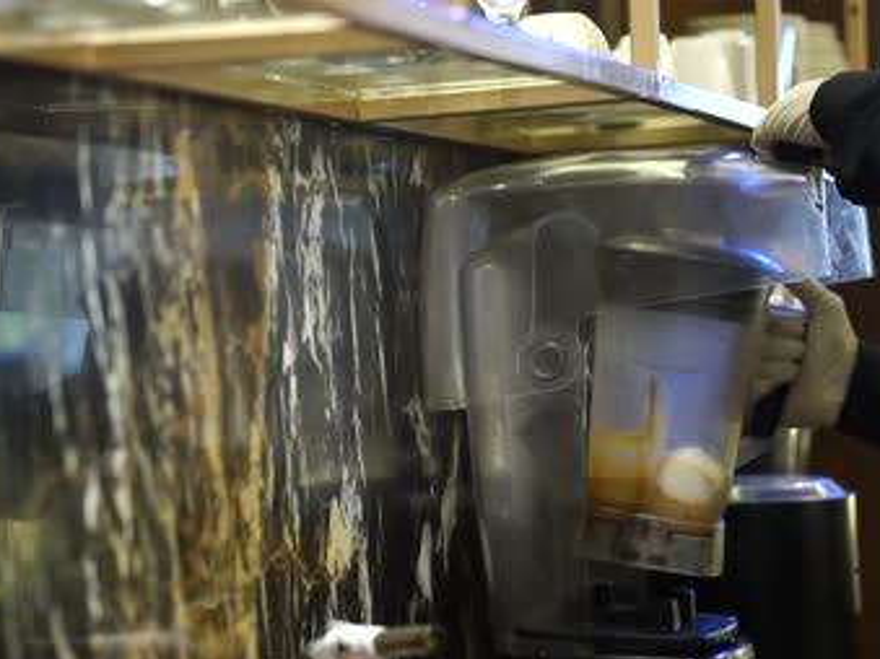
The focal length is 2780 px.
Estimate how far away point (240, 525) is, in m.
1.723
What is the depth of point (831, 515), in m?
2.208
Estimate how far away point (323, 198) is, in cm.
185.3
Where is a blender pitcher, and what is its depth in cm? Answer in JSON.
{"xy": [671, 408], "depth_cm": 189.6}
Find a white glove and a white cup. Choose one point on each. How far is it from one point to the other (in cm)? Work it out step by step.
White glove: pixel (811, 359), depth: about 206.6 cm
White cup: pixel (567, 29), depth: about 184.4 cm
Gap in the image plane: about 29.5 cm
Depth gap = 206.6 - 184.4 = 22.2 cm
Straight-line distance = sqrt(gap in the image plane^2 + depth gap^2) = sqrt(29.5^2 + 22.2^2) = 36.9 cm
